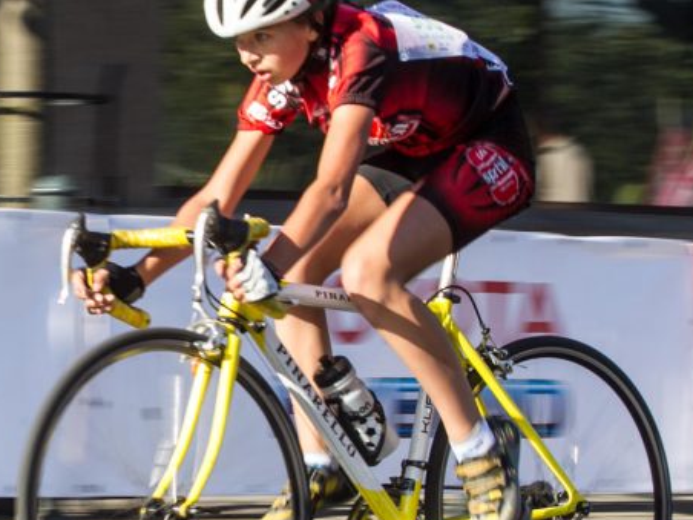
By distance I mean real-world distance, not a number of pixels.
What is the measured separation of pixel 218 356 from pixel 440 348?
84 cm

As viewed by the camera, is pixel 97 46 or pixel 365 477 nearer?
pixel 365 477

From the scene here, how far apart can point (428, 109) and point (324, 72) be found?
32 cm

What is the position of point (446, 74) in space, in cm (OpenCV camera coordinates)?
(25, -46, 1089)

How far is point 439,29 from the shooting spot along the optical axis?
35.9ft

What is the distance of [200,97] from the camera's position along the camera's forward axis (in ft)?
79.4

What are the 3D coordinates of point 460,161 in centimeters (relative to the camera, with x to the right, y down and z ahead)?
(29, -25, 1117)

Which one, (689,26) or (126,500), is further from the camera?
(689,26)

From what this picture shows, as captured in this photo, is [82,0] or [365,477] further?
[82,0]

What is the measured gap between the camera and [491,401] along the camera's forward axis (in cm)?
1151

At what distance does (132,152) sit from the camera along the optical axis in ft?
77.5

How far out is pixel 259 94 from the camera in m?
10.9

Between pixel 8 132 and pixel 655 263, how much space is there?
10.2ft

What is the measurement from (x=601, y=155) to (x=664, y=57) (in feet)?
2.71

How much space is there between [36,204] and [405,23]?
29.5 ft

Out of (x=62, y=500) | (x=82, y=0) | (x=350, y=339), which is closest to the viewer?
(x=62, y=500)

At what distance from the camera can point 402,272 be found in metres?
10.8

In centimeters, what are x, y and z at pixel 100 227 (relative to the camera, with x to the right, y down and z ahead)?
(-102, -13, 1820)

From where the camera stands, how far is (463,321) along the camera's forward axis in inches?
494

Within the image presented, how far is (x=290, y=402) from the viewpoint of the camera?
1073 cm

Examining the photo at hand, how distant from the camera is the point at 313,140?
24.9 meters

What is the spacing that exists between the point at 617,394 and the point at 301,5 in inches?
93.5

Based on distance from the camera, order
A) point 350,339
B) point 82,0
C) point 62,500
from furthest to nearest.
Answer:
point 82,0
point 350,339
point 62,500
